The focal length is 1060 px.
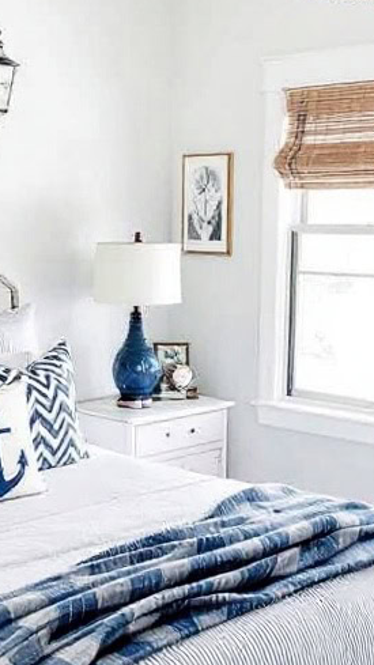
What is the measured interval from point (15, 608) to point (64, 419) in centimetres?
139

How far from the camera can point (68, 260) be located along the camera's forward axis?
4630mm

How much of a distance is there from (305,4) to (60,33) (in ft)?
3.41

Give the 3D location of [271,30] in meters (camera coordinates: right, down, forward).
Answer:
(0.36, -1.31, 4.65)

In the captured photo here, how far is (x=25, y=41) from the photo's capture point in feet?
14.3

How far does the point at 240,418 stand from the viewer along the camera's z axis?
16.1 feet

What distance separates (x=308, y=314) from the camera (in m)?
4.74

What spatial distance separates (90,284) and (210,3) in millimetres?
1398

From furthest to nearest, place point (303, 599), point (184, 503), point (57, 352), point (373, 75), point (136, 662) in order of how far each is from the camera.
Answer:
point (373, 75) → point (57, 352) → point (184, 503) → point (303, 599) → point (136, 662)

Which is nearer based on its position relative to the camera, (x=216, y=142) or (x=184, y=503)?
(x=184, y=503)

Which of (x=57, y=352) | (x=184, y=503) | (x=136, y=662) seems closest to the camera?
(x=136, y=662)

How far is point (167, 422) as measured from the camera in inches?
177

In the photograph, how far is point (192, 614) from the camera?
7.21 feet

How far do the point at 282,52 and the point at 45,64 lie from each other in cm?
102

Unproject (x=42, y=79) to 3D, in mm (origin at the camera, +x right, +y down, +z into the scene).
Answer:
(-604, -1058, 4444)

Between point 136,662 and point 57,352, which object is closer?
point 136,662

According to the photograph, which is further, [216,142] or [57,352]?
[216,142]

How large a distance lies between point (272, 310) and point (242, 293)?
7.5 inches

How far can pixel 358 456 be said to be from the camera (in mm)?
4497

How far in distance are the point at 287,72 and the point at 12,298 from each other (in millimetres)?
1527

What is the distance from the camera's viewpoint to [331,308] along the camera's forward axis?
465cm

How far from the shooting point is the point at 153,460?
4.46 metres

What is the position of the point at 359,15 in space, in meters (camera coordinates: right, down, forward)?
(0.69, -1.28, 4.34)
